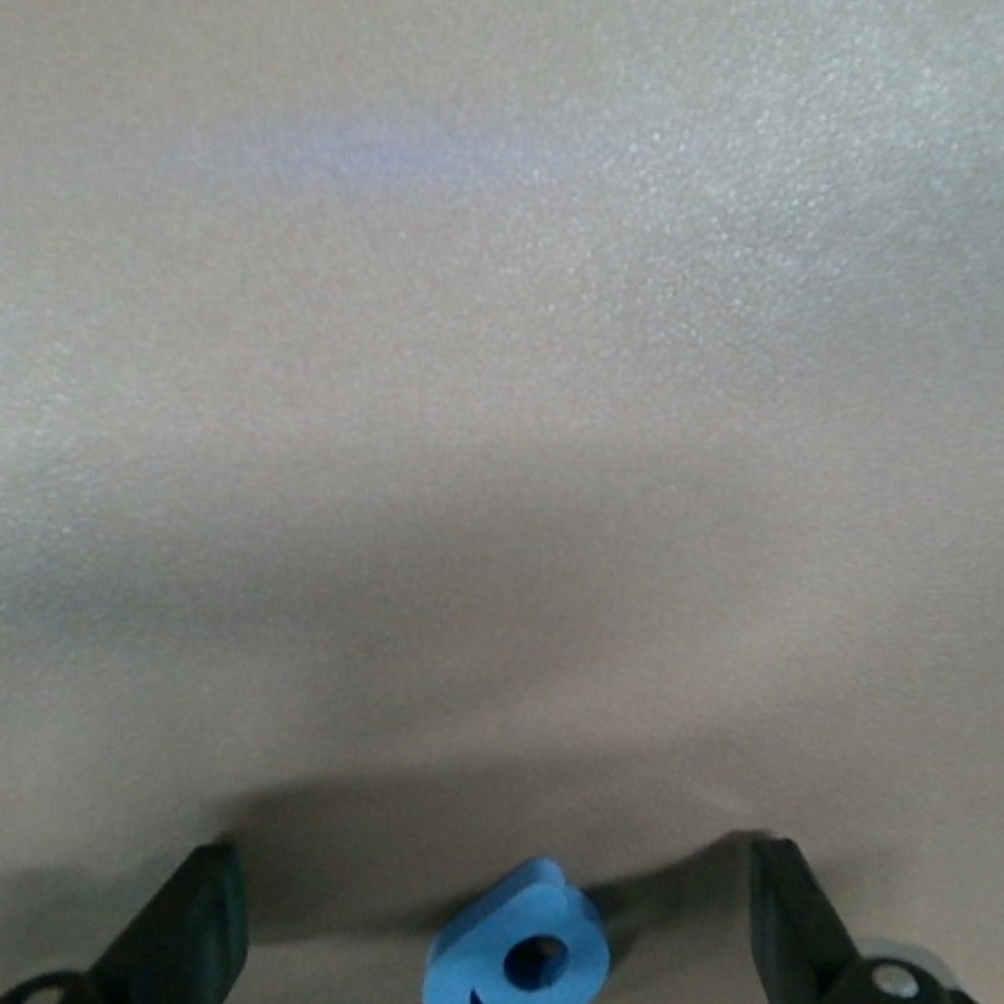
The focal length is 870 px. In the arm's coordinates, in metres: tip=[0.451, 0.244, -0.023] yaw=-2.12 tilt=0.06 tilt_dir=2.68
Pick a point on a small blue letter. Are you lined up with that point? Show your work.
Small blue letter: at (518, 989)
Spot straight below the gripper: (499, 853)
Offset right in the picture ≈ 0.004 m
Offset up in the picture ≈ -0.012 m
Picture right, in the arm's axes = (cos(yaw), sin(yaw)) = (cos(-2.12), sin(-2.12)) = (-0.522, -0.853)
Picture up, in the arm's axes = (-sin(yaw), cos(yaw)) = (0.853, -0.522)
Move = offset right × picture right + offset up × picture up = 0.004 × (-0.522, -0.853) + (-0.012) × (0.853, -0.522) = (-0.012, 0.003) m
New position = tip + move = (0.451, 0.244) + (-0.012, 0.003) = (0.439, 0.247) m
Distance to move = √((-0.012)² + 0.003²) = 0.012 m
Lined up (within 0.02 m)? 0.012 < 0.02, so yes
